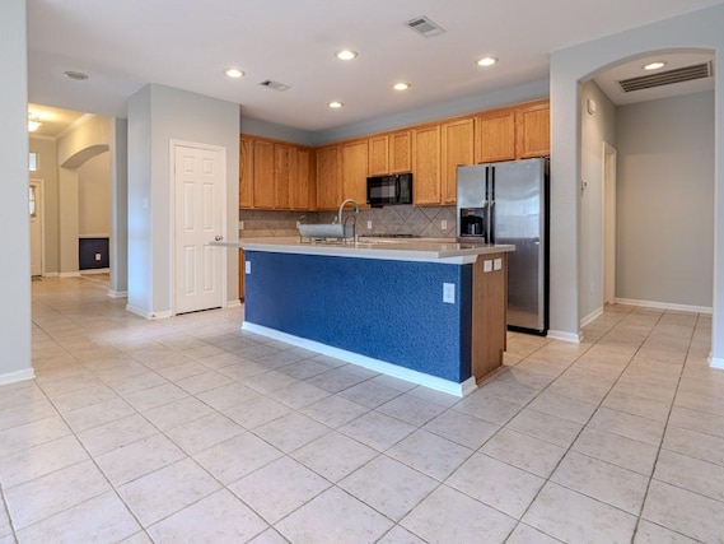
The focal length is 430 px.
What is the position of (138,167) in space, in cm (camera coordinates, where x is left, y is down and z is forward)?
(275, -128, 521)

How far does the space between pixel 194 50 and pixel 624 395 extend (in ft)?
14.4

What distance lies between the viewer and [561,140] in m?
4.13

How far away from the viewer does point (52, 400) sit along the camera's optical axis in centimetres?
258

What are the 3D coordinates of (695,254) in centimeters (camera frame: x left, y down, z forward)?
(-413, -22, 552)

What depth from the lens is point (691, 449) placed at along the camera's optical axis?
7.01 feet

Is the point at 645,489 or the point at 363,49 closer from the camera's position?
the point at 645,489

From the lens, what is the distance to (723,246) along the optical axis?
3317 millimetres

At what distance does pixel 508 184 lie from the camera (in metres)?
4.39

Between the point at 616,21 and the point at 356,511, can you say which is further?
the point at 616,21

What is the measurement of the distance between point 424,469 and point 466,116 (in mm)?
4433

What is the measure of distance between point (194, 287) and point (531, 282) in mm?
3946

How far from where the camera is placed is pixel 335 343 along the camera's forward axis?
3.56 m

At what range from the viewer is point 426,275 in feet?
9.54

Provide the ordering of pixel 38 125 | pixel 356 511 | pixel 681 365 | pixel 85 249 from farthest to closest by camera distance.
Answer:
pixel 85 249 → pixel 38 125 → pixel 681 365 → pixel 356 511

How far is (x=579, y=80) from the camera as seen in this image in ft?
13.1

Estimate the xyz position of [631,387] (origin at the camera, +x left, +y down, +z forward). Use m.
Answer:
(-1.78, 0.77, 2.93)

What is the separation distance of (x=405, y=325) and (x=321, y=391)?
74 cm

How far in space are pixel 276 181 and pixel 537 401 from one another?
16.8ft

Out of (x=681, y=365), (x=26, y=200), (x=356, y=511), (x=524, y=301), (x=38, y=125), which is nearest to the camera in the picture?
(x=356, y=511)

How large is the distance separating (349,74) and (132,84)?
248 centimetres

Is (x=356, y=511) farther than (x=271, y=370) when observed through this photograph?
No

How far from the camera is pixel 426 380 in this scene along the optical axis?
2934 mm
